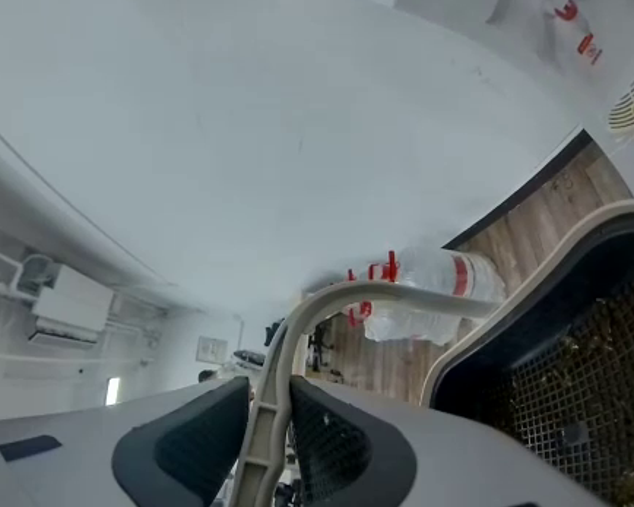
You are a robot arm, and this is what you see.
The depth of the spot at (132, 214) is 34.1 in.
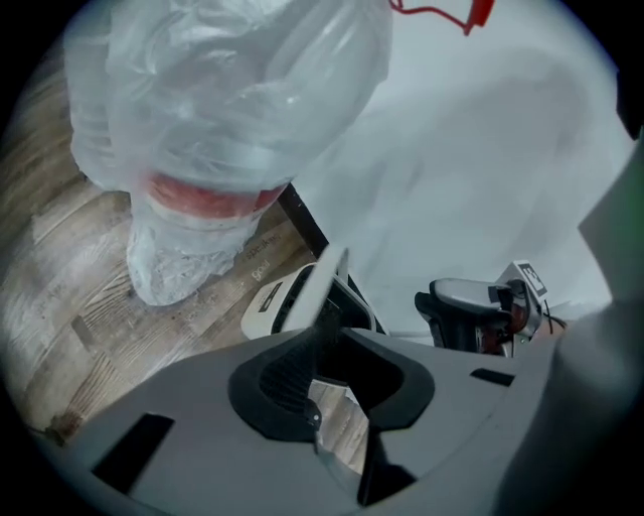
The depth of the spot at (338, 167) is 13.2 in.
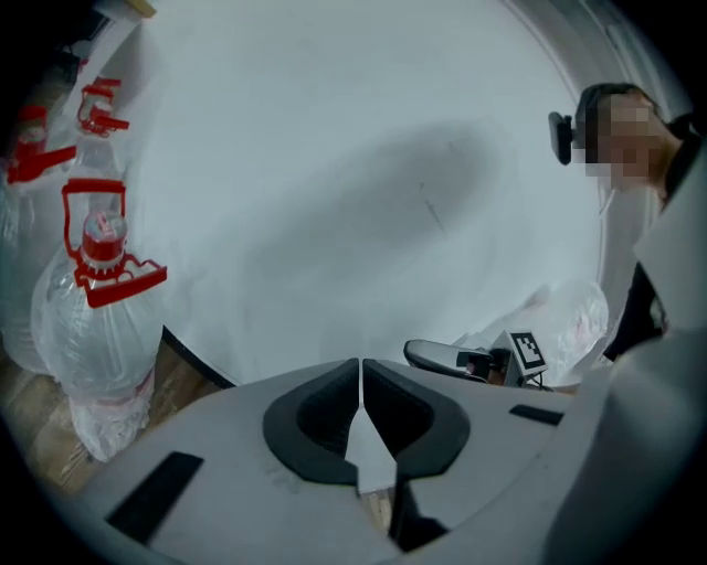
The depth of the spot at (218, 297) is 13.8 in.
